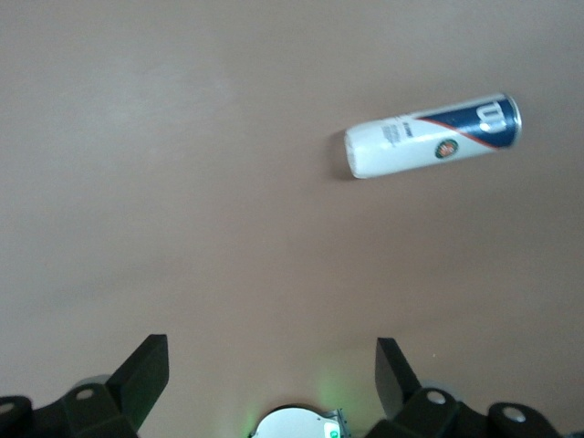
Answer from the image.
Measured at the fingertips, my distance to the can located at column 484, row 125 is forty-one centimetres.
